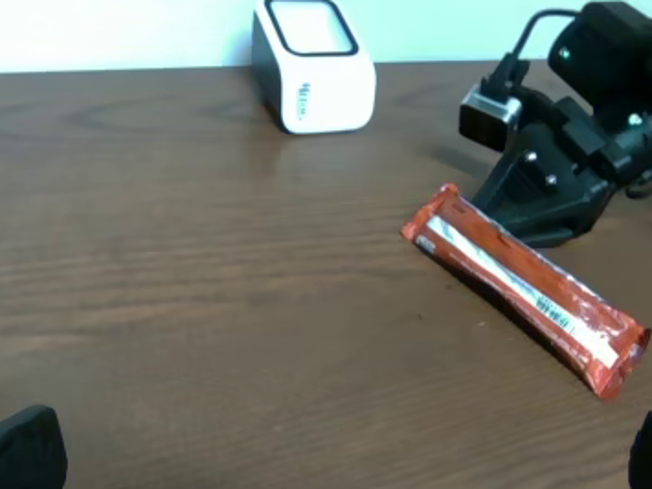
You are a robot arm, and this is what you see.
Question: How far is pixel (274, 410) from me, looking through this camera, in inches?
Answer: 11.7 inches

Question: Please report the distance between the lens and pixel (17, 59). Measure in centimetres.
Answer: 55.0 centimetres

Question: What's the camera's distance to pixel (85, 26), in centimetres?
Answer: 55.4 centimetres

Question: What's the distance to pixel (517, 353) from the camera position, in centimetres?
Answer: 34.8 centimetres

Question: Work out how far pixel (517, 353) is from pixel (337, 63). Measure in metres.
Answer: 0.284 metres

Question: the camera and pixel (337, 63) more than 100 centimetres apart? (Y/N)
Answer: N

